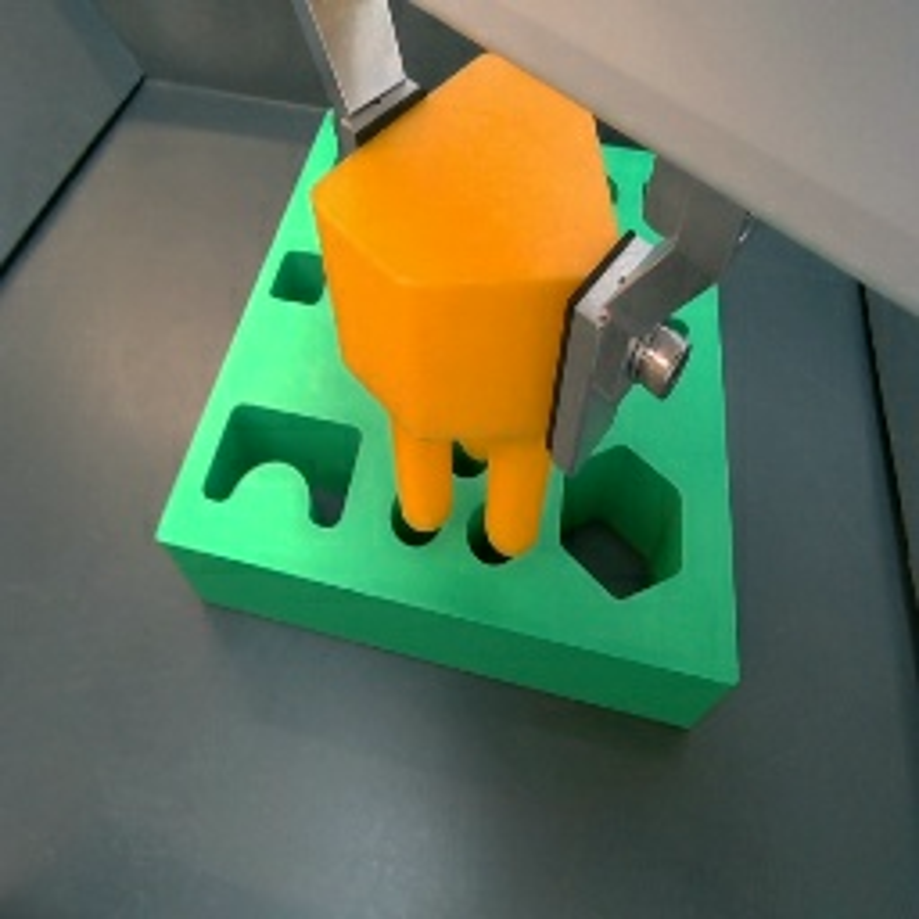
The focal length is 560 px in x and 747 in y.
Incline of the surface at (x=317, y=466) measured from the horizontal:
88°
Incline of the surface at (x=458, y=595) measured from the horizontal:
0°
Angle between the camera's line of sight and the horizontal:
57°
